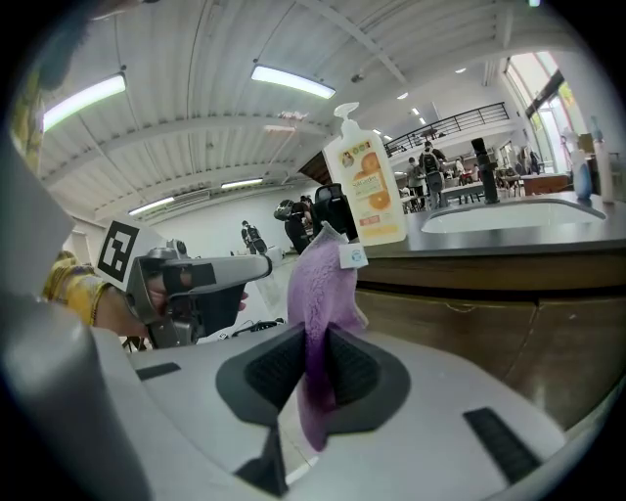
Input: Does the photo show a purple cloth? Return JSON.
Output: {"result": true}
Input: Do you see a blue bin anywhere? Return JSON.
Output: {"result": false}
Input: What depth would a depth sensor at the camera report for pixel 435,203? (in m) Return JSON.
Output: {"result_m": 2.609}
